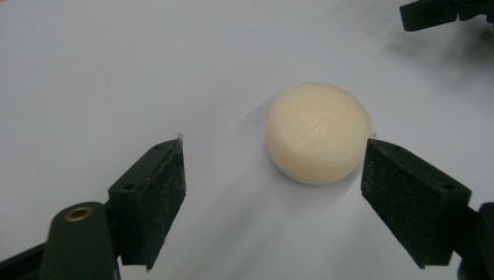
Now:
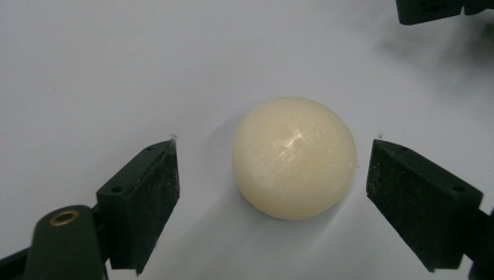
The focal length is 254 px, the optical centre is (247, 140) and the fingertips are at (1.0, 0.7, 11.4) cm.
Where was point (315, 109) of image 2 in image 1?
[336, 90]
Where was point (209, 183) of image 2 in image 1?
[241, 156]
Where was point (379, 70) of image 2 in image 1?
[388, 67]
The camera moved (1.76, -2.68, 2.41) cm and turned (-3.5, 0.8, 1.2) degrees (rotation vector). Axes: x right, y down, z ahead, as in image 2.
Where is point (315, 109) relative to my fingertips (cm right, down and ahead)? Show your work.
Same point in image 1: (336, 90)
Lens distortion: small
Corrected for the turn = (336, 90) rotated by (3.5, -0.8, -1.2) degrees = (332, 72)
Disparity in y = 72 - 109 = -37 px
Pixels from centre = 72 - 140 = -68 px
Depth = (focal length · move down - pixels from centre · move ahead) / disparity = (254 · (-2.68) - (-68) · 2.41) / (-37) = (-680.72 - (-163.88)) / (-37) = -516.84 / (-37) = 14.0 cm
Right of the camera = (x - centre x) · depth / focal length = (315 - 247) · 14.0 / 254 = 3.7 cm
Down from the camera = (y - centre y) · depth / focal length = (109 - 140) · 14.0 / 254 = -1.7 cm
Offset = (right, down, depth) - fingertips = (3.7, -1.7, 14.0) - (1.0, 0.7, 11.4) = (2.7, -2.4, 2.6) cm
Between the fingers? no
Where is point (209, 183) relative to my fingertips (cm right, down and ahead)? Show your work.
Same point in image 1: (241, 156)
Lens distortion: small
Corrected for the turn = (241, 156) rotated by (3.5, -0.8, -1.2) degrees = (238, 141)
Disparity in y = 141 - 183 = -42 px
Pixels from centre = 141 - 140 = 1 px
Depth = (focal length · move down - pixels from centre · move ahead) / disparity = (254 · (-2.68) - 1 · 2.41) / (-42) = (-680.72 - 2.41) / (-42) = -683.13 / (-42) = 16.3 cm
Right of the camera = (x - centre x) · depth / focal length = (209 - 247) · 16.3 / 254 = -2.4 cm
Down from the camera = (y - centre y) · depth / focal length = (183 - 140) · 16.3 / 254 = 2.8 cm
Offset = (right, down, depth) - fingertips = (-2.4, 2.8, 16.3) - (1.0, 0.7, 11.4) = (-3.4, 2.1, 4.9) cm
Between the fingers? no
